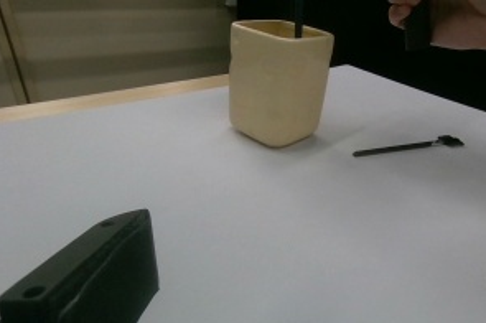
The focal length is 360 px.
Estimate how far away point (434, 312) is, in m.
0.221
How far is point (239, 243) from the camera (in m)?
0.251
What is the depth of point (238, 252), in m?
0.243
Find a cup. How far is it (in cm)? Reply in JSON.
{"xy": [279, 66], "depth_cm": 32.2}
